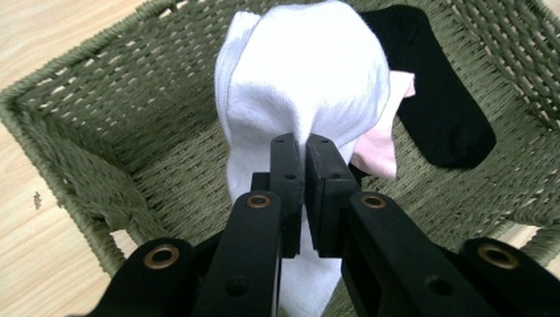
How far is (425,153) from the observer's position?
0.28 meters

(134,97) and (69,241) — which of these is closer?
(134,97)

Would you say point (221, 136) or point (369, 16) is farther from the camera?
point (369, 16)

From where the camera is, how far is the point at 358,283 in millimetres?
74

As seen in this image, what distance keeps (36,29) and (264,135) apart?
298 mm

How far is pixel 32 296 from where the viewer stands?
0.805 feet

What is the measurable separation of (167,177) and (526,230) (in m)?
0.35

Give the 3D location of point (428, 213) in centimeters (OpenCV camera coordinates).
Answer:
(14.6, 5.4, 27.7)

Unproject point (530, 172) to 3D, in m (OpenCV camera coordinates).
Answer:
(0.227, 0.013, 0.256)

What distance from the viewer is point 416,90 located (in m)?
0.29

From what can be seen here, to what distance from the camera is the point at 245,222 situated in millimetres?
67

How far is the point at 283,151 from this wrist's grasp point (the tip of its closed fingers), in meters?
0.02

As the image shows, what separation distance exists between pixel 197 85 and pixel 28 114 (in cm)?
13.6

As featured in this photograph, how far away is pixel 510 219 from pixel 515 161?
0.11 meters

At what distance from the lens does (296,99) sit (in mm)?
111

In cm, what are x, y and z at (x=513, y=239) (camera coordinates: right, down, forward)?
(22.5, 7.9, 27.2)

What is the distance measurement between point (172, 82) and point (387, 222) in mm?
229

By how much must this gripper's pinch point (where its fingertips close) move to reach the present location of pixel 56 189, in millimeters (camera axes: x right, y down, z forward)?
(-127, 10, 36)

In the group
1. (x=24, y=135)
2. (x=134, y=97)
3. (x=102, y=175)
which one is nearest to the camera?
(x=24, y=135)

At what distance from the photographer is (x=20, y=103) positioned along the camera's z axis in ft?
0.54

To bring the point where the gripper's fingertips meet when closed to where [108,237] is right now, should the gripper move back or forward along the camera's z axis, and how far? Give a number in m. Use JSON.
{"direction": "forward", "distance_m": 0.045}

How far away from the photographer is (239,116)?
128 millimetres

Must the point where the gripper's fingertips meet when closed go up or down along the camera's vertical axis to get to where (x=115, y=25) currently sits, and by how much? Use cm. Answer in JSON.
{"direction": "up", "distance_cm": 8.5}

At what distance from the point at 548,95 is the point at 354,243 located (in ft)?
1.06

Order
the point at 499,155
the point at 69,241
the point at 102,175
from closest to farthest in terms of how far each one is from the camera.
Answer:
the point at 102,175 < the point at 69,241 < the point at 499,155

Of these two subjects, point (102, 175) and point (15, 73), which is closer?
point (102, 175)

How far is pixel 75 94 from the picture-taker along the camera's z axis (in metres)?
0.18
